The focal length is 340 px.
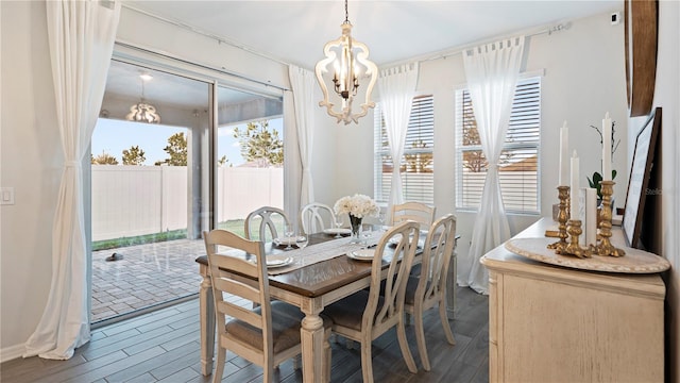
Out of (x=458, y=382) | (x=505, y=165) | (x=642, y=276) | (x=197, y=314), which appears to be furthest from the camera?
(x=505, y=165)

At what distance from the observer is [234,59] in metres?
3.72

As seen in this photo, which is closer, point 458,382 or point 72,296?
point 458,382

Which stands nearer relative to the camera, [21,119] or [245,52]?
[21,119]

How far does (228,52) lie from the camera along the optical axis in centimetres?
366

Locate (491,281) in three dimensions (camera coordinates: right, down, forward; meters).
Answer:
(0.52, 0.31, 1.16)

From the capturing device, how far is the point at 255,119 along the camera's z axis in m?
4.14

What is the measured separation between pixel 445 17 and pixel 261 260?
2827 mm

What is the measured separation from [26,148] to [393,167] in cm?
349

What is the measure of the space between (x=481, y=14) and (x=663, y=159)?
2509mm

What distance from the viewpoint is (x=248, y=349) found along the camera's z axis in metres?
1.71

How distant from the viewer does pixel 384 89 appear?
14.4 feet

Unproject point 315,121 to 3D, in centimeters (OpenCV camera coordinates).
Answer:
(-34, -96, 469)

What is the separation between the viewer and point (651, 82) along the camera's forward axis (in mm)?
1308

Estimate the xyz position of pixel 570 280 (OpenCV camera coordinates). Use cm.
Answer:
(68, 26, 100)

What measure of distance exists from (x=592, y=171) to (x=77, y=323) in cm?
444

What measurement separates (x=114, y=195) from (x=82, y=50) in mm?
1183

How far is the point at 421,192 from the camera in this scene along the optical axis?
428 cm

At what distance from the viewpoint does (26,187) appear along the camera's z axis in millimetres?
2408

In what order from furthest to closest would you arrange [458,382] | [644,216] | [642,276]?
[458,382] > [644,216] > [642,276]

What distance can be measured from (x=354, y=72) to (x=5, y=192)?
2.55 metres

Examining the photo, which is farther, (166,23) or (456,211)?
(456,211)

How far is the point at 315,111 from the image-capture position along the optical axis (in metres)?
4.66
